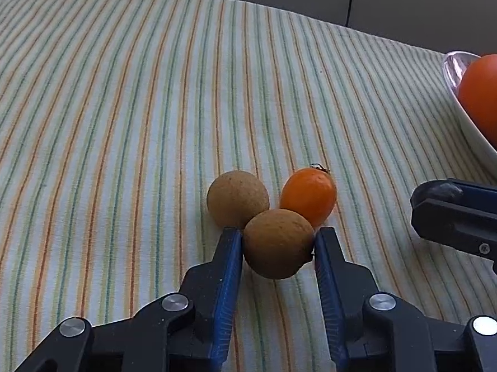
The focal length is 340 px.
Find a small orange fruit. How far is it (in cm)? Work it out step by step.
Pixel: (308, 192)
Edges: (288, 179), (334, 206)
Apparent span = √((334 − 288)² + (206 − 179)²) = 53 px
Actual span ≈ 2.3 cm
Depth = focal length × actual span / apparent span = 340 × 2.3 / 53 = 14.8 cm
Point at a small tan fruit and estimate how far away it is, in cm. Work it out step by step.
Pixel: (277, 241)
Edges: (278, 209), (278, 279)
Apparent span = 279 − 209 = 70 px
Actual span ≈ 2.6 cm
Depth = focal length × actual span / apparent span = 340 × 2.6 / 70 = 12.6 cm
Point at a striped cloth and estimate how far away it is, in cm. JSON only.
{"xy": [34, 182], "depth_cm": 12.4}
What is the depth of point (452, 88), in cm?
22.0
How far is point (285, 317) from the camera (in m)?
0.121
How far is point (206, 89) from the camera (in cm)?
19.4
